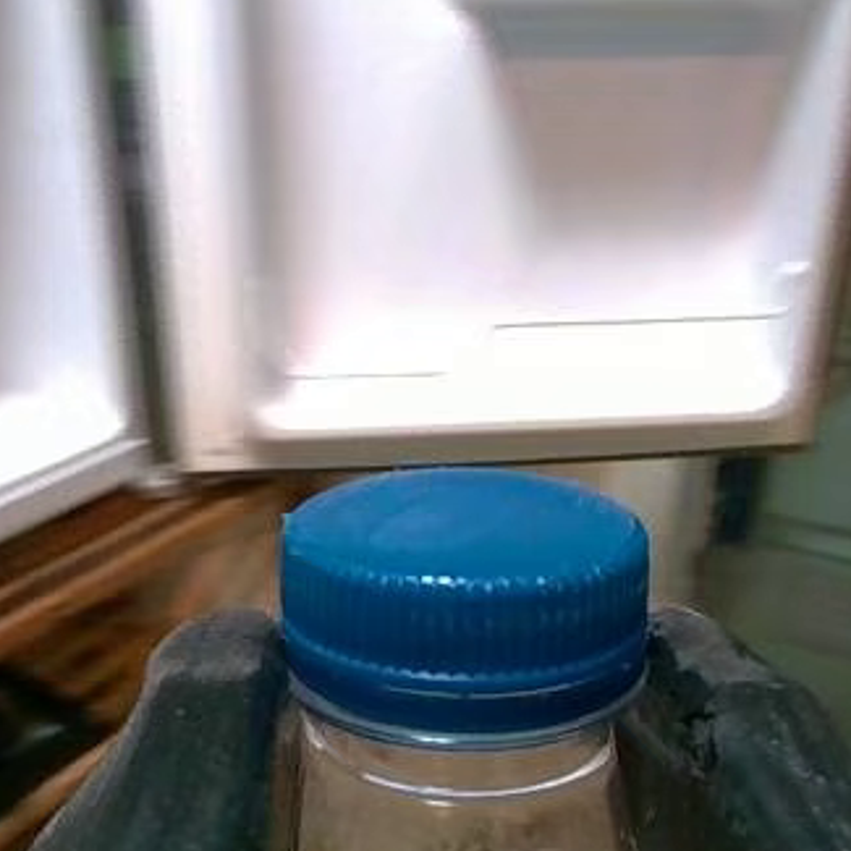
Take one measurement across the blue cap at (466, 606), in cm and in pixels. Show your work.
Physical size ≈ 2.8 cm
Edge pixels: (281, 606), (648, 606)
Size in pixels = 648 - 281 = 367 px
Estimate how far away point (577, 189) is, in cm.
56.0
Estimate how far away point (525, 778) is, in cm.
7.8
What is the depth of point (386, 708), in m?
0.08
